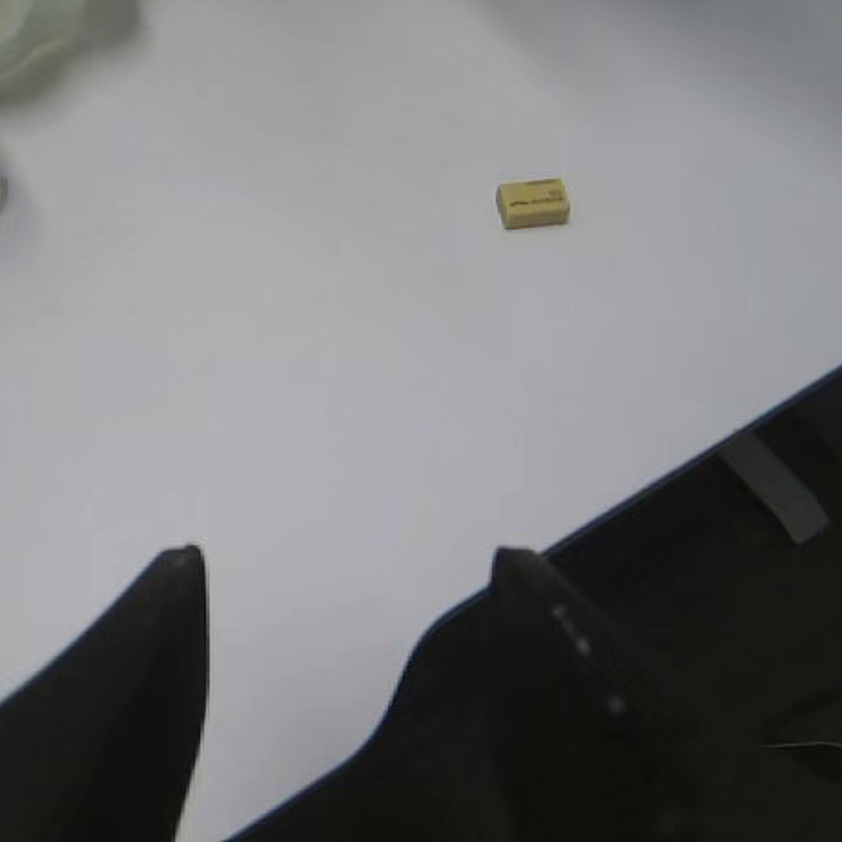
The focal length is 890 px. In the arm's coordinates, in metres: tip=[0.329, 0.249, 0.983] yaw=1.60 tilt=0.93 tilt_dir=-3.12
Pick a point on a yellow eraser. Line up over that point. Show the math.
Yellow eraser: pixel (536, 203)
Spot straight below the gripper: (326, 822)
Offset right in the image ≈ 0.101 m
Offset up in the image ≈ 0.271 m
Image right, in the arm's axes = (cos(yaw), sin(yaw)) = (cos(1.60), sin(1.60)) = (-0.029, 1.000)
Image up, in the arm's axes = (-sin(yaw), cos(yaw)) = (-1.000, -0.029)
Move = offset right × image right + offset up × image up = 0.101 × (-0.029, 1.000) + 0.271 × (-1.000, -0.029) = (-0.274, 0.093) m
Target = tip + move = (0.329, 0.249) + (-0.274, 0.093) = (0.055, 0.342) m
Distance to move = √((-0.274)² + 0.093²) = 0.289 m
Lined up to begin with (within 0.02 m)? 0.289 ≥ 0.02, so no
